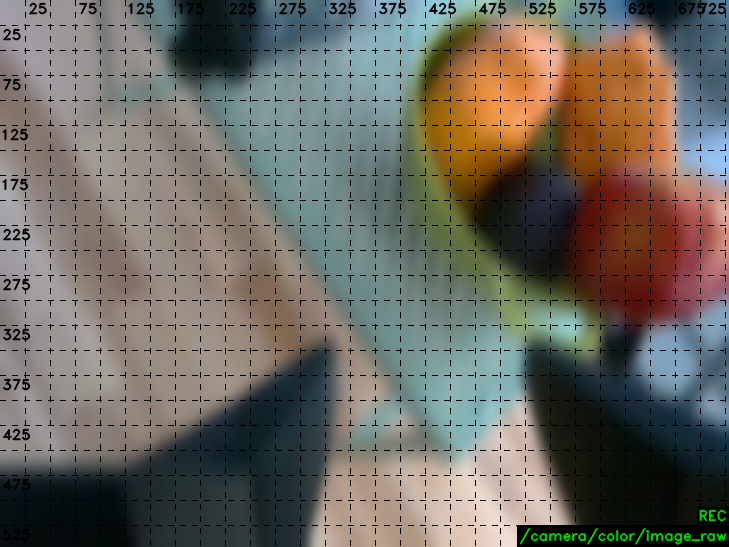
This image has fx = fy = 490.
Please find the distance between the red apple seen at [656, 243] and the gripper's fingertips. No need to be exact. Approximately 10 centimetres.
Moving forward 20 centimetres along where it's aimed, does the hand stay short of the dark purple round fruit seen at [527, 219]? No
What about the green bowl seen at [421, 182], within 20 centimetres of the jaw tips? Yes
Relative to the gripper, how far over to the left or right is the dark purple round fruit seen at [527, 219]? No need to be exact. For the dark purple round fruit seen at [527, 219]: 5 centimetres right.
